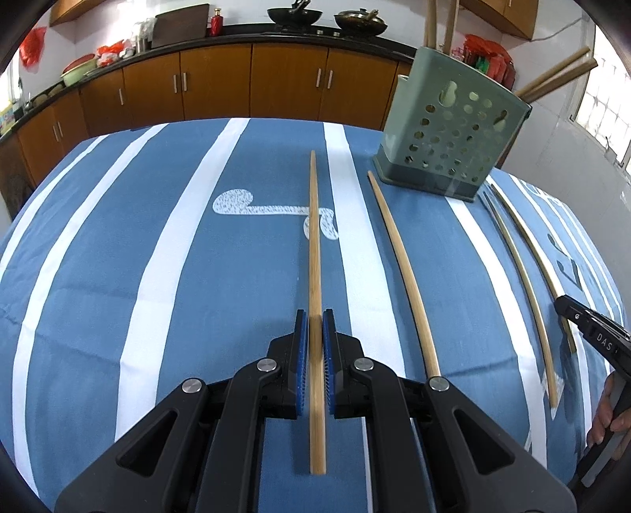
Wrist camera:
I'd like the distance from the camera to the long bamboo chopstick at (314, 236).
7 inches.
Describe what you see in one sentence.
My gripper's two dark jaws are around a long wooden stick above a striped tablecloth, with more sticks and a perforated basket on the table and kitchen cabinets in the background.
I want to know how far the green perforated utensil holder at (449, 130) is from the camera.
Somewhere near 7 inches.
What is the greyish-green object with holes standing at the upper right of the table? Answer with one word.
Basket
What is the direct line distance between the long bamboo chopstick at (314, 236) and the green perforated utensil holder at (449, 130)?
The distance is about 6 inches.
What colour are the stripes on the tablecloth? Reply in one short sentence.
The stripes are blue and white.
